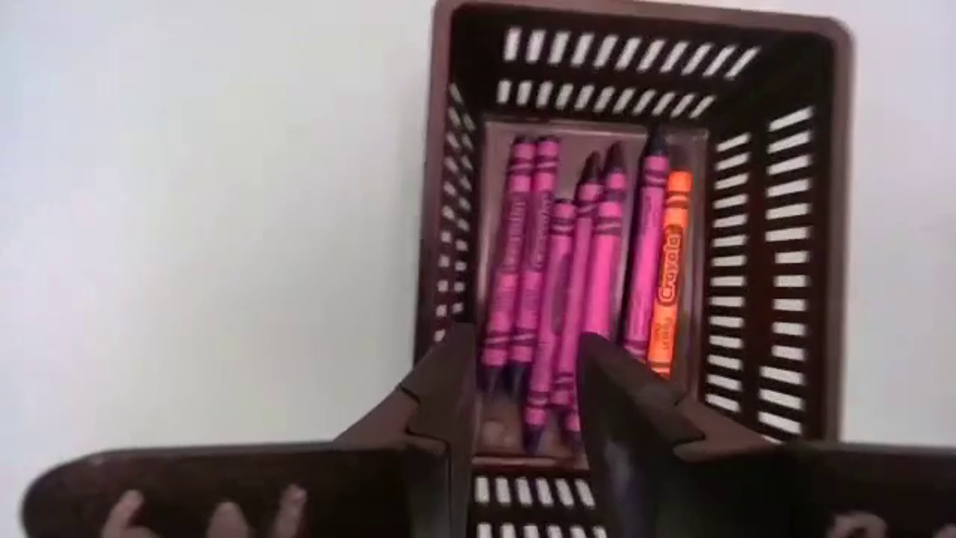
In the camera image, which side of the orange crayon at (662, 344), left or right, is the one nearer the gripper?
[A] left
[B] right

A

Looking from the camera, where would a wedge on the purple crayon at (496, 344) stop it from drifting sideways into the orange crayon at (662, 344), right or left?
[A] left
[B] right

B

